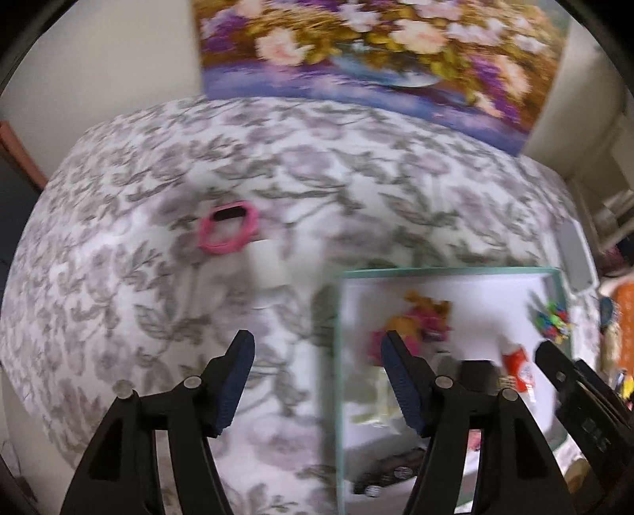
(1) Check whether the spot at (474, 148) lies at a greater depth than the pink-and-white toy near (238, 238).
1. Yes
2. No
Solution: 1
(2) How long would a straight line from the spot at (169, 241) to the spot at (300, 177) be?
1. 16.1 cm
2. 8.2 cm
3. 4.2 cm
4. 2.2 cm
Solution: 1
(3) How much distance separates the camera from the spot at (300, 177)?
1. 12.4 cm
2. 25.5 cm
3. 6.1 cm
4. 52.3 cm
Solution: 2
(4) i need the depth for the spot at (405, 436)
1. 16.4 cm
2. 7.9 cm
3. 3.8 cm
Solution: 1
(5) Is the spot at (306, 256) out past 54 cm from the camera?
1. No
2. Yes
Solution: 1
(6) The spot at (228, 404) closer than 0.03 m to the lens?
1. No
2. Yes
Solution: 1
